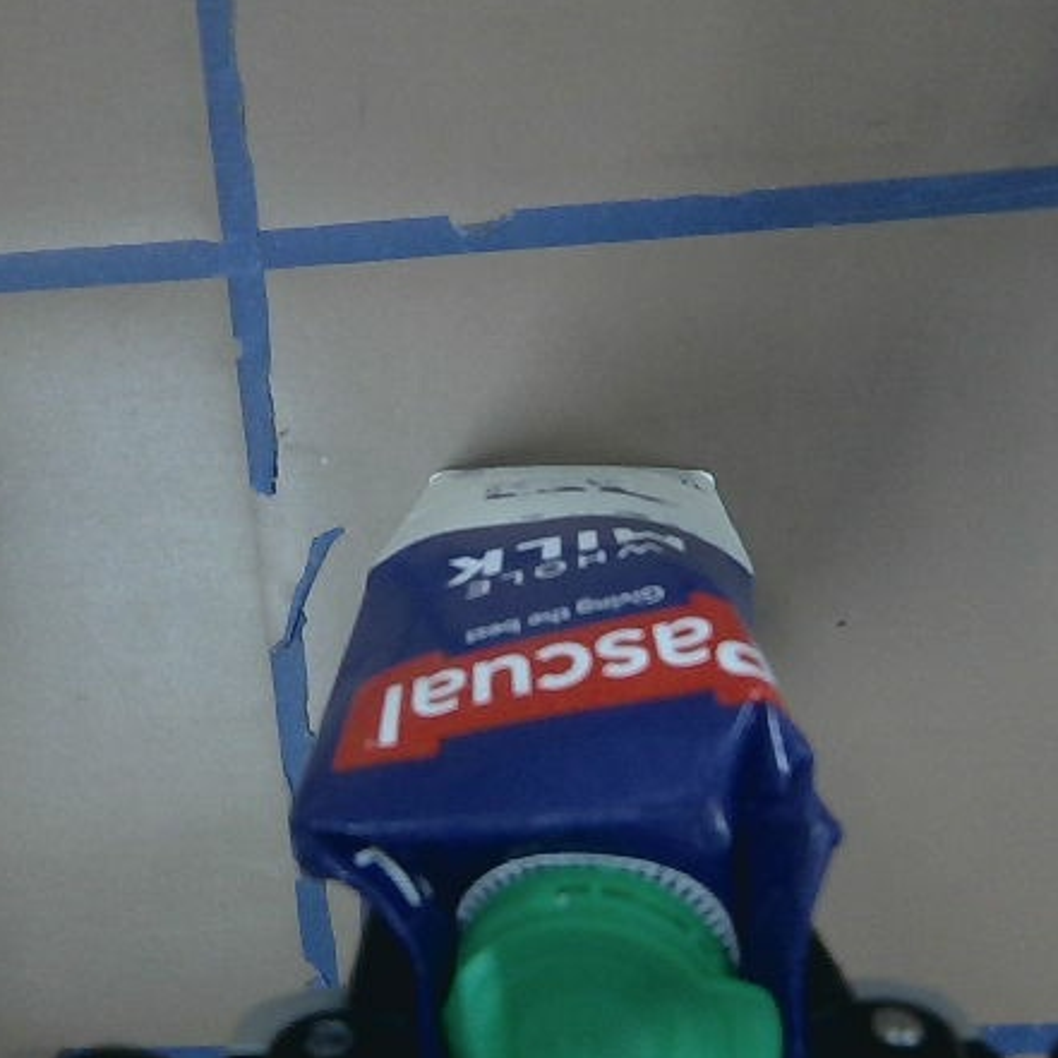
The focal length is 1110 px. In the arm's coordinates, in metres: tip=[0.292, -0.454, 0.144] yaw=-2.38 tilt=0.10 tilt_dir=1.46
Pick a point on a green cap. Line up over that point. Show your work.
Green cap: at (596, 989)
Where the gripper would land: (576, 657)
Gap right in the picture ≈ 0.001 m
Gap up in the picture ≈ 0.017 m (as if seen from straight overhead; perspective puts the point's pixel below the landing spot)
Picture right, in the arm's axes = (cos(yaw), sin(yaw)) = (cos(-2.38), sin(-2.38)) = (-0.724, -0.690)
Picture up, in the arm's axes = (-sin(yaw), cos(yaw)) = (0.690, -0.724)
Move = gap right × picture right + gap up × picture up = 0.001 × (-0.724, -0.690) + 0.017 × (0.690, -0.724) = (0.011, -0.013) m
New position = tip + move = (0.292, -0.454) + (0.011, -0.013) = (0.303, -0.467) m
Length of the move = √(0.011² + (-0.013)²) = 0.017 m
Already lined up (within 0.02 m)? 0.017 < 0.02, so yes
